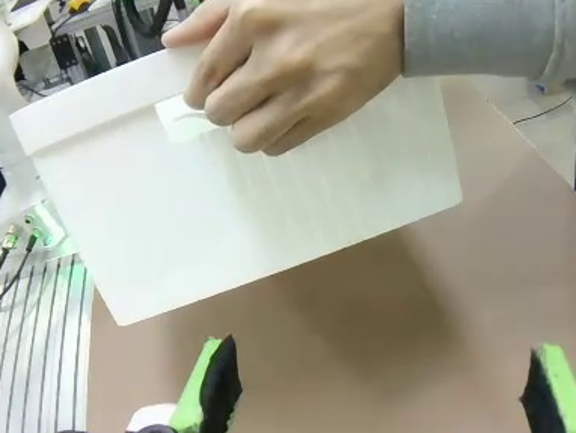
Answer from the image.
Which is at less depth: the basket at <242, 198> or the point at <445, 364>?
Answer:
The basket at <242, 198>.
